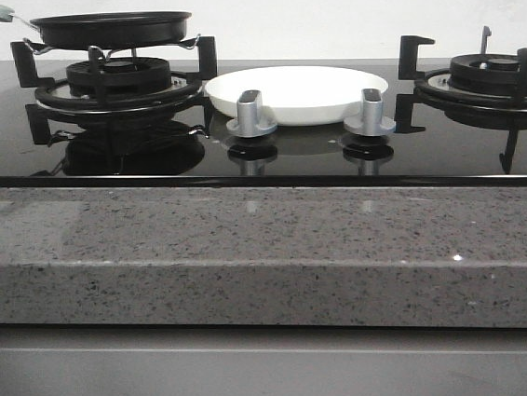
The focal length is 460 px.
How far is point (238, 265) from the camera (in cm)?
23.4
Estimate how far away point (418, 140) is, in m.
0.831
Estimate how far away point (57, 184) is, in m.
0.314
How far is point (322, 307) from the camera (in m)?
0.243
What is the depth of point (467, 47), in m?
0.777
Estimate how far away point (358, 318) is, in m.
0.245
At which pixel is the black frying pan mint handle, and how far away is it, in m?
(106, 28), 0.438 m
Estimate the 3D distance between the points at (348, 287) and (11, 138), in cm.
84.3
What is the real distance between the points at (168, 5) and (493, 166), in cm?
64.3
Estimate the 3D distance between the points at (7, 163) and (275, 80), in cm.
62.4
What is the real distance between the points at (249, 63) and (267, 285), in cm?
61.2
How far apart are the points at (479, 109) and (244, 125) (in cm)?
24.5
